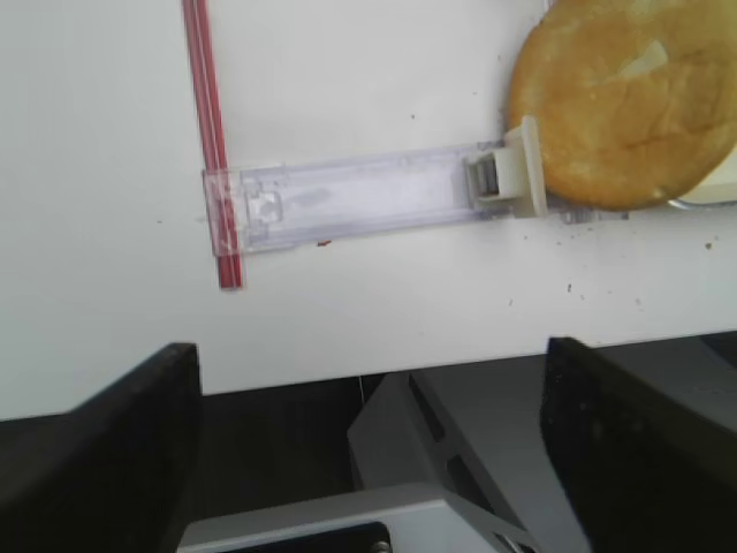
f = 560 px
The straight-line distance between the surface at (496, 73) and the surface at (668, 65) is 7.6cm.
The surface at (636, 419) has a depth from the camera of 8.4cm.
By my estimate, the surface at (84, 179) is 25.6cm from the camera.
